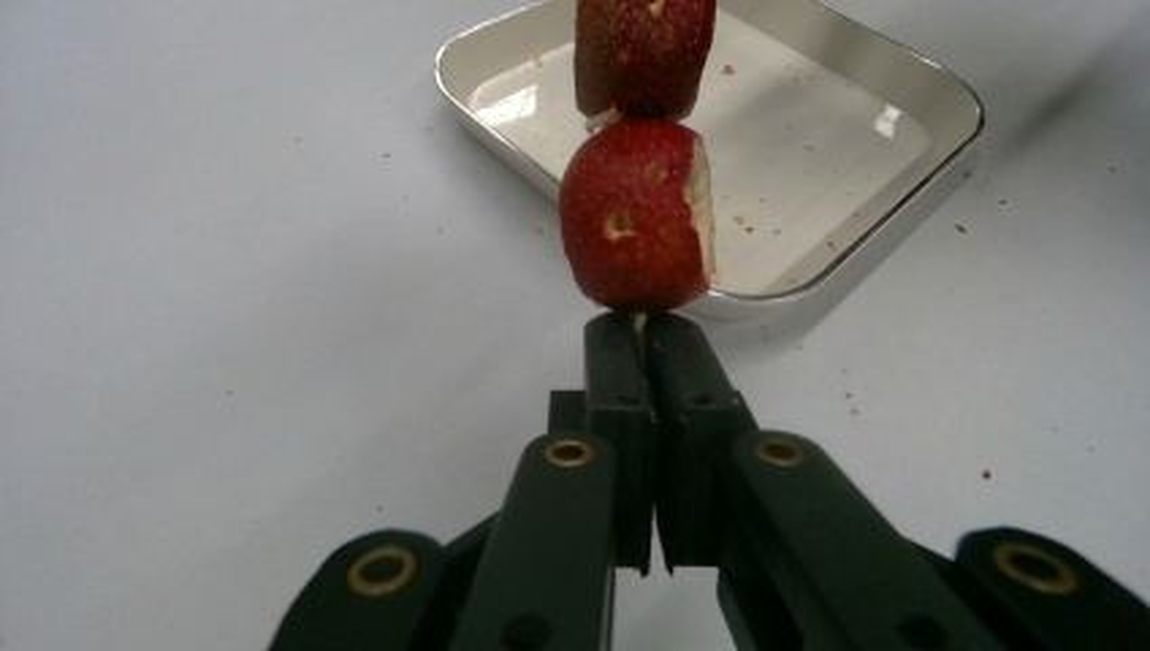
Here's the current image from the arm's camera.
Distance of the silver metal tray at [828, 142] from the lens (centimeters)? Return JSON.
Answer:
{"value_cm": 21.0}
